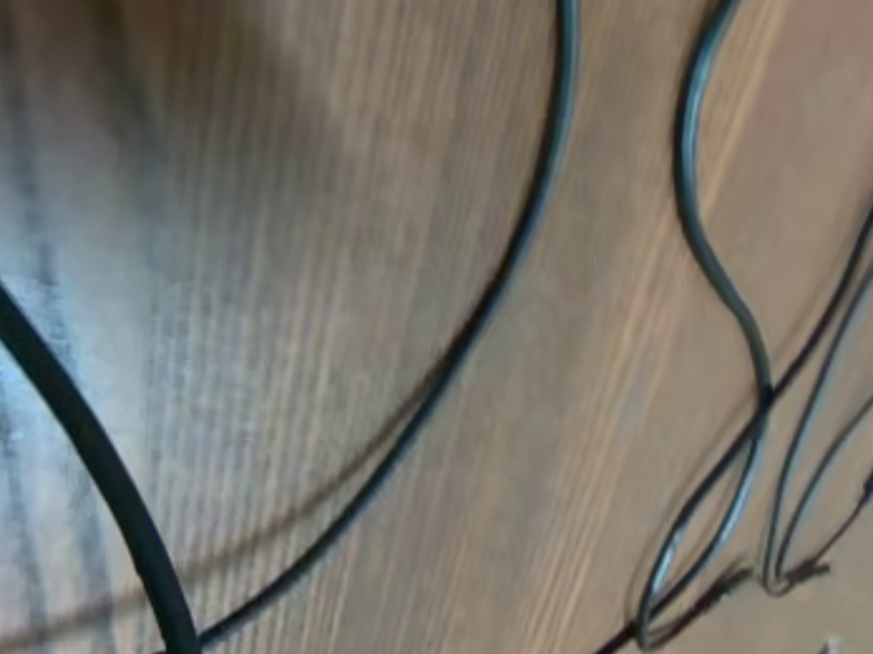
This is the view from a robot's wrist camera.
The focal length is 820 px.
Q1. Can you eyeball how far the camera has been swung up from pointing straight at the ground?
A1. ~49 degrees

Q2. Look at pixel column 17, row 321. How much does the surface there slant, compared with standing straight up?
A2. ~90 degrees

